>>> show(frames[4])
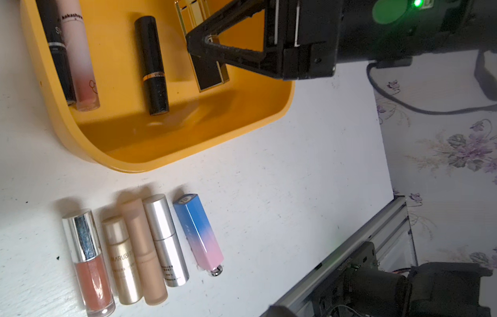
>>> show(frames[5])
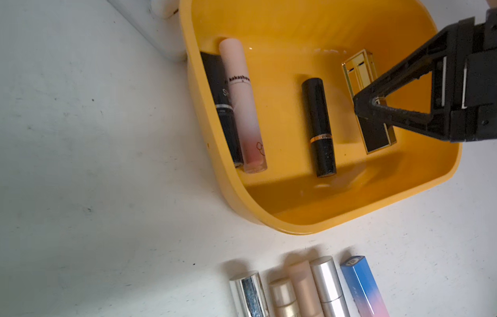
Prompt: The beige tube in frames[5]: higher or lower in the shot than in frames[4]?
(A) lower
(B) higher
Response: (A)

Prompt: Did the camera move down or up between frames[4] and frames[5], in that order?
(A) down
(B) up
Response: (B)

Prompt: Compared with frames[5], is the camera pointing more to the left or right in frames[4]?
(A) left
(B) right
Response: (B)

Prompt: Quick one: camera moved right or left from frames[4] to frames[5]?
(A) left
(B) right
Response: (A)

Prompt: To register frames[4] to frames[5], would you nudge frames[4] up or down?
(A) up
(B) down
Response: (B)

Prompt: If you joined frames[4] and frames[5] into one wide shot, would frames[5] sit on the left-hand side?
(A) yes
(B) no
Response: (A)

